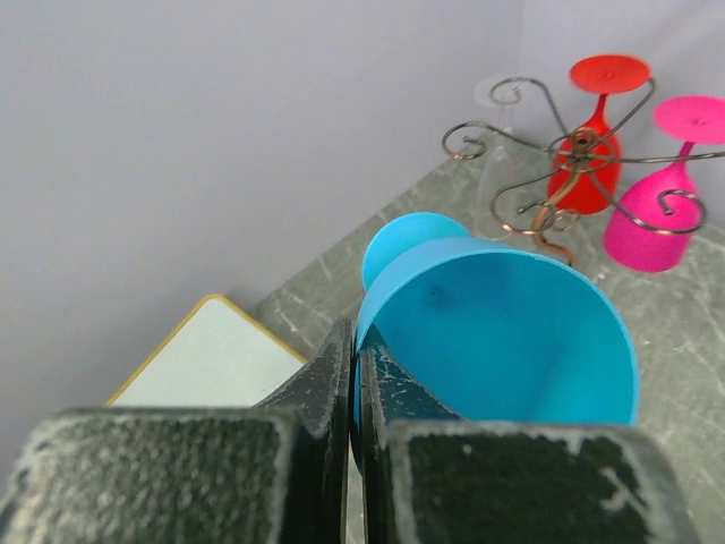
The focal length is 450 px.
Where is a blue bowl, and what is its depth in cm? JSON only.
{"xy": [500, 328], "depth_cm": 17.7}
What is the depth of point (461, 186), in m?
0.873
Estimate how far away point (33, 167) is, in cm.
45.0
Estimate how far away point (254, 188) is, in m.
0.649
